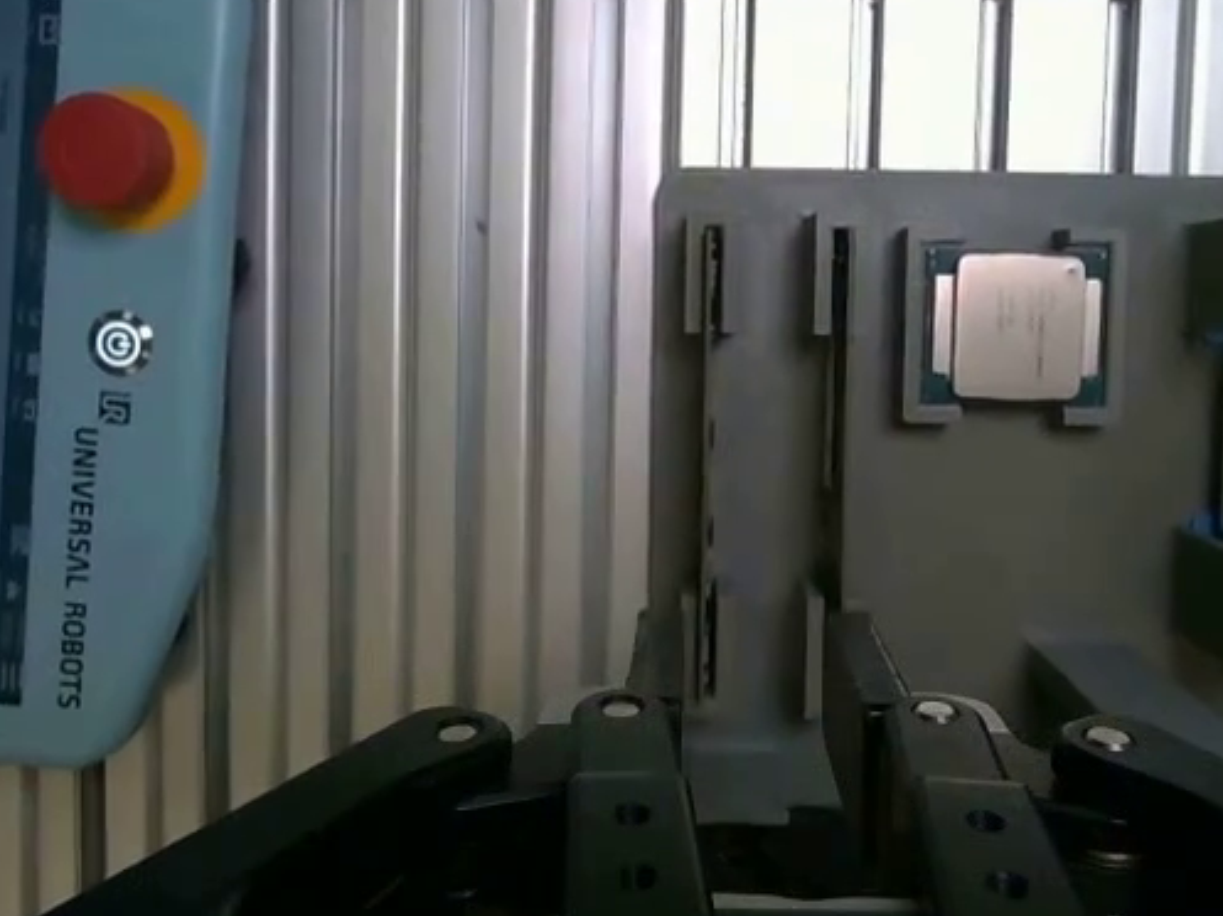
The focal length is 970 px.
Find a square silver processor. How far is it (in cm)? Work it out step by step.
Position in the image: (1022, 306)
Opposite edges: (1023, 254), (1023, 400)
Size in pixels = 400 - 254 = 146 px
True size ≈ 4.2 cm
Depth = focal length · true size / size in pixels = 970 · 4.2 / 146 = 27.9 cm
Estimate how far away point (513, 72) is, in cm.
29.9
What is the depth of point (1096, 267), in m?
0.28
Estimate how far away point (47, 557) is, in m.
0.27
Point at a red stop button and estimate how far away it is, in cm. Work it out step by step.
Position in the image: (109, 158)
Opposite edges: (107, 94), (107, 212)
Size in pixels = 212 - 94 = 118 px
True size ≈ 2.9 cm
Depth = focal length · true size / size in pixels = 970 · 2.9 / 118 = 23.8 cm
